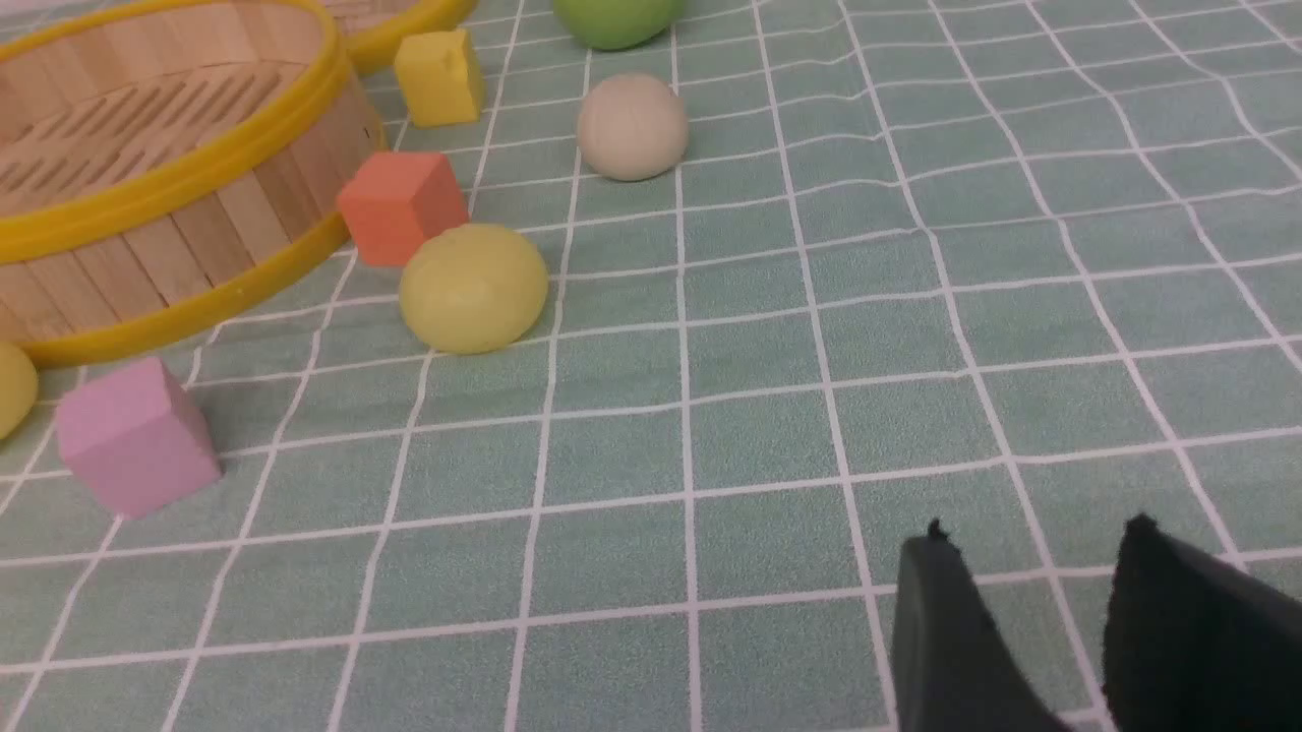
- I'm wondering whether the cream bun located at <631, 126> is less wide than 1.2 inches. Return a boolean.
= false
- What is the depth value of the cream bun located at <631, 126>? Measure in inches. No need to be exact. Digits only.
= 16
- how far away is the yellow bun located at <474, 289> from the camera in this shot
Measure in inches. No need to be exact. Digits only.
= 13
